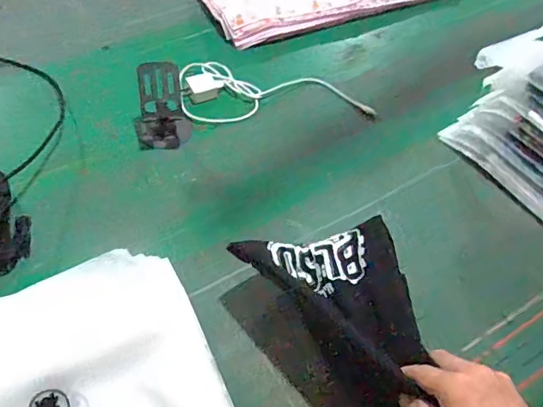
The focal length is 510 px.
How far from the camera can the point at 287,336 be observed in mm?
571

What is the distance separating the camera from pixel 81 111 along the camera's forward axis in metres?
0.775

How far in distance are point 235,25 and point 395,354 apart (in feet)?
2.005

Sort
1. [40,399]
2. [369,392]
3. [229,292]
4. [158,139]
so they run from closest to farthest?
[40,399] < [369,392] < [229,292] < [158,139]

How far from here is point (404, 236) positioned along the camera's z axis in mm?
678

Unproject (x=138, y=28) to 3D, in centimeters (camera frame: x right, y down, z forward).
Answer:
(-23.8, -31.4, 91.0)

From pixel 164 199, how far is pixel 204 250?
101mm

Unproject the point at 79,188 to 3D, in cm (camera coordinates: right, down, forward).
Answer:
(-26.0, -2.0, 68.7)

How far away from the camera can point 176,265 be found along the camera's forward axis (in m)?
0.623

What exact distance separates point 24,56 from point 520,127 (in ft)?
2.532

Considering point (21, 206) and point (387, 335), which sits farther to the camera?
point (21, 206)

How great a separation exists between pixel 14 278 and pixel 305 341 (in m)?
0.351

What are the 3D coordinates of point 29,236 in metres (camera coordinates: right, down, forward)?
(-0.305, 0.042, 0.634)

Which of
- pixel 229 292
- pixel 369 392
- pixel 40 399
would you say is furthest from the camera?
pixel 229 292

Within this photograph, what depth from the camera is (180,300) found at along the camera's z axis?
0.562m

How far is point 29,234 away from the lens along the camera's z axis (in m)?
0.635

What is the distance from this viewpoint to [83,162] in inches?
28.17

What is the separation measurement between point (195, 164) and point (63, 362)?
333mm

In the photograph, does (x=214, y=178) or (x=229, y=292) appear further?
(x=214, y=178)

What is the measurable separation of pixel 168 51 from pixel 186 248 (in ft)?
1.328

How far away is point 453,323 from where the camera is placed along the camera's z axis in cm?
61.7

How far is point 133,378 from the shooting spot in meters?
0.500

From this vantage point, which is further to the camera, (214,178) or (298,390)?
(214,178)
